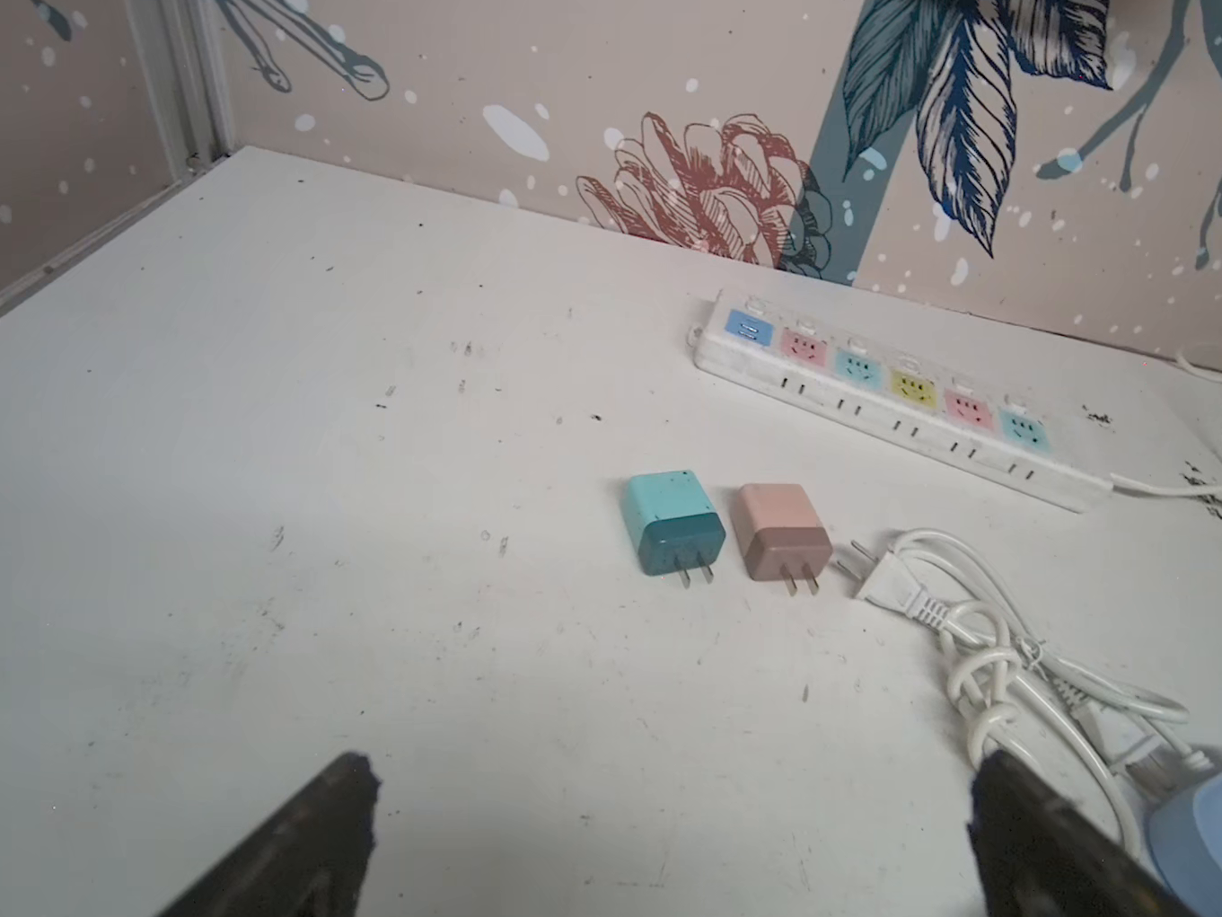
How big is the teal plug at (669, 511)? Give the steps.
Real size ≈ 4.9 cm
Endpoints: (657, 474), (689, 570)
Apparent size = √((689 − 657)² + (570 − 474)²) = 101 px
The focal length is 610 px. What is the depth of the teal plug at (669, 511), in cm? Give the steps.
Depth = focal length × real size / apparent size = 610 × 4.9 / 101 = 29.6 cm
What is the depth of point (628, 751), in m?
0.245
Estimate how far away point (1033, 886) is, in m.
0.080
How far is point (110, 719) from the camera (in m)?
0.211
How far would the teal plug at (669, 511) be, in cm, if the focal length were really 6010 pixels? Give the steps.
Depth = focal length × real size / apparent size = 6010 × 4.9 / 101 = 291.6 cm
